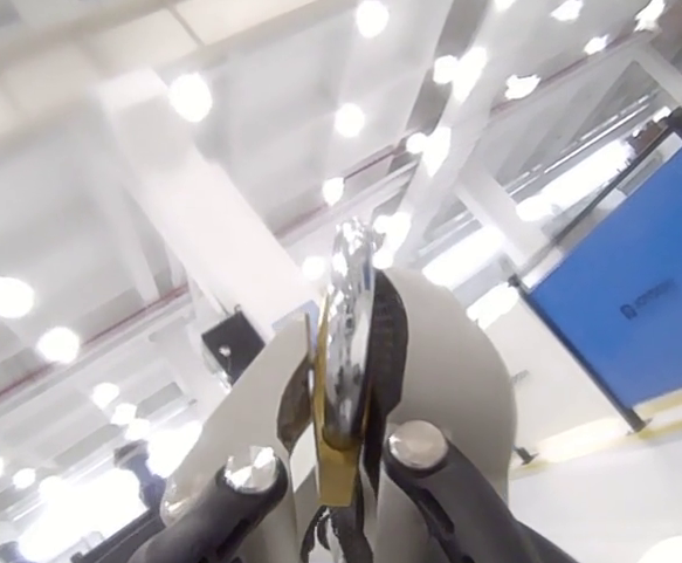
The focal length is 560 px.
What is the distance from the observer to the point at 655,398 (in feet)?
10.051

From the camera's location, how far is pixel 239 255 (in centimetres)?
278.2

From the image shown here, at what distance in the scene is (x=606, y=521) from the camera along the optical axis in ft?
8.214

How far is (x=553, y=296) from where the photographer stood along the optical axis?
3329 mm

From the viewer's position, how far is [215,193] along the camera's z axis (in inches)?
114.36

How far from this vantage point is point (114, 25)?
2899 mm

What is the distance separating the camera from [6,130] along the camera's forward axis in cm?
260.6
